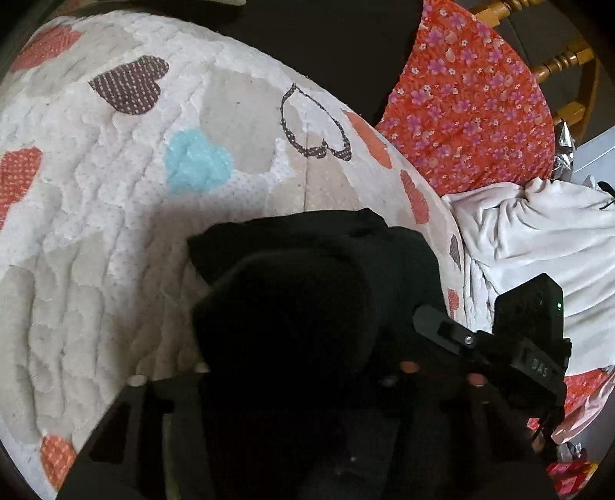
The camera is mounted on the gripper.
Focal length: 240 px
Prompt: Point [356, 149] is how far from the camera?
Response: approx. 265 mm

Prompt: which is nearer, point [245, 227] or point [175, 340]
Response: point [175, 340]

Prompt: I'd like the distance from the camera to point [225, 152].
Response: approx. 153 mm

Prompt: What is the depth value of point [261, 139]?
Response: approx. 177 mm

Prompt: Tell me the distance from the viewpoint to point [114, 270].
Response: approx. 91 mm

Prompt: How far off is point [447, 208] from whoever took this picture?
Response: approx. 496 mm

